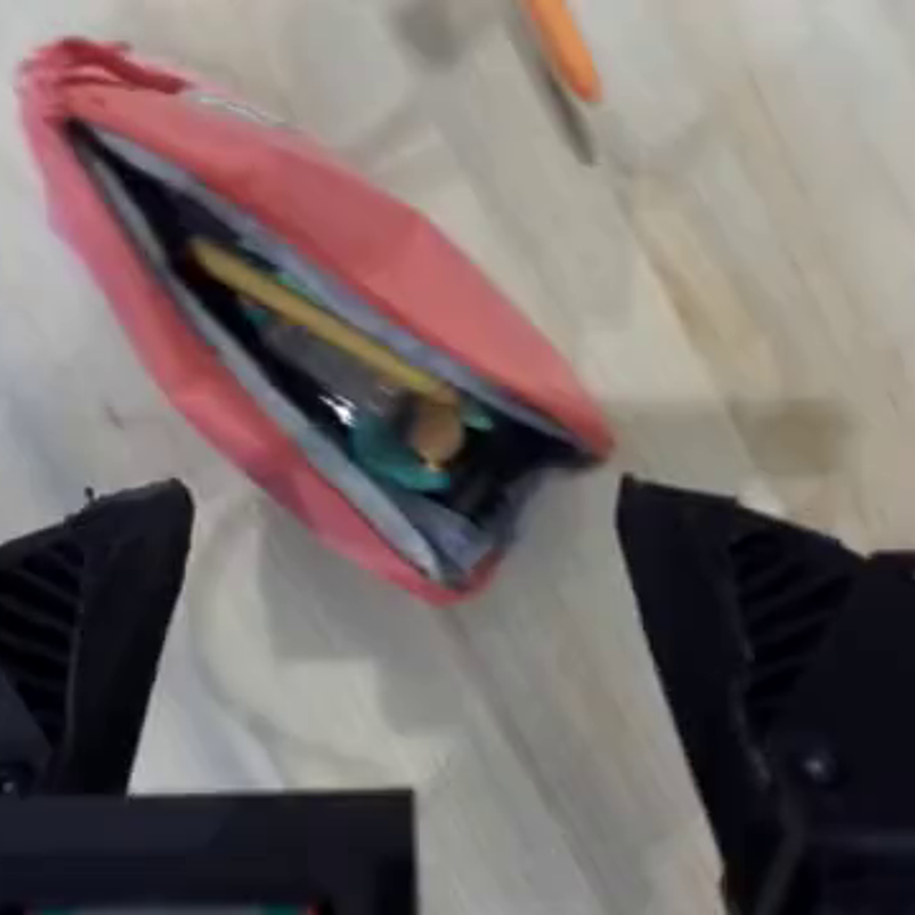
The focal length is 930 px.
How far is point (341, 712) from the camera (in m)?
0.38
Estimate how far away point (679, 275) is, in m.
0.35
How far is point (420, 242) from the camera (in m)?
0.29
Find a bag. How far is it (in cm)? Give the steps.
Position in the image: (313, 331)
Endpoints: (26, 56), (518, 517)
Apparent size = sqrt((518 - 26)**2 + (517 - 56)**2) = 674 px
Real size ~ 21.4 cm
Distance = focal length * real size / apparent size = 930 * 21.4 / 674 = 29.5 cm
